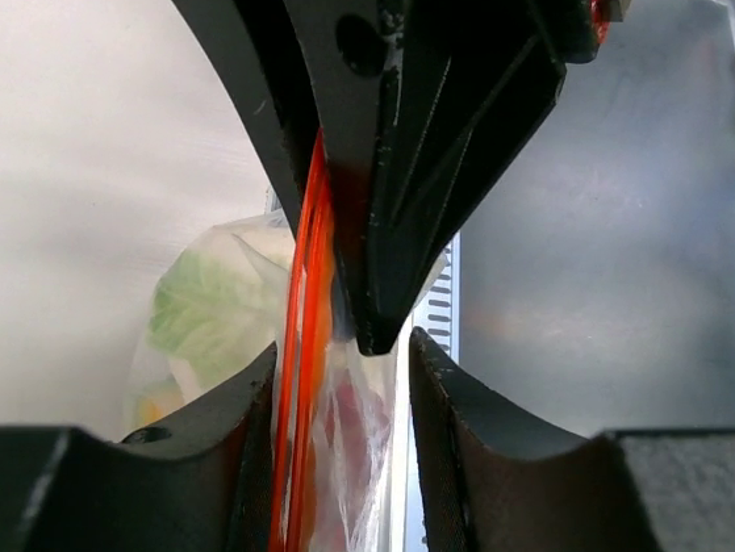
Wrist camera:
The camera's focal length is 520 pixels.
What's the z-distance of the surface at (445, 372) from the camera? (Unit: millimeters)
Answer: That's 110 millimeters.
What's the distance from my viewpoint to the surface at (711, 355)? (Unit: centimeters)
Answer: Maybe 47.9 centimeters.
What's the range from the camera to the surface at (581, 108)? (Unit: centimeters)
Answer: Depth: 51.3 centimeters.
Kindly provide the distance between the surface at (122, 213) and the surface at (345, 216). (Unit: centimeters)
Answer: Roughly 28.7 centimeters.
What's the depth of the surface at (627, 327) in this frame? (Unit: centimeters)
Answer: 45.5 centimeters, roughly.
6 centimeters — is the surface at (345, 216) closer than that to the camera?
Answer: no
